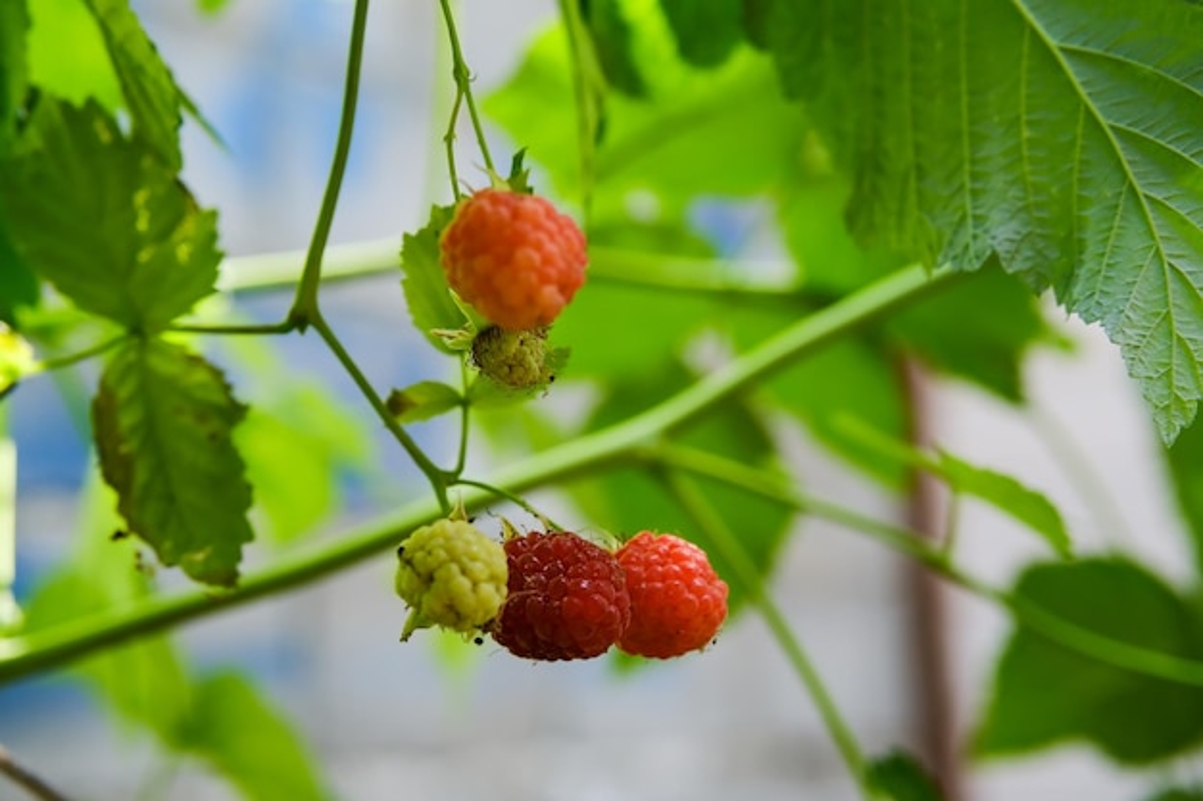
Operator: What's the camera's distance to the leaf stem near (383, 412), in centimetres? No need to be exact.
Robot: approx. 30 centimetres
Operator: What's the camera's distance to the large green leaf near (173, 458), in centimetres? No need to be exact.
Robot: approx. 34 centimetres
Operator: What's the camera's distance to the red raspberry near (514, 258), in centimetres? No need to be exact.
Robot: approx. 26 centimetres
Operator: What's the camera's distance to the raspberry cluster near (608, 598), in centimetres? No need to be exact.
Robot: approx. 29 centimetres
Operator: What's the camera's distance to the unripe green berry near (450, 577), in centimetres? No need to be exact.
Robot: approx. 26 centimetres
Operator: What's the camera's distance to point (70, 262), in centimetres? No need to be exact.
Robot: approx. 34 centimetres
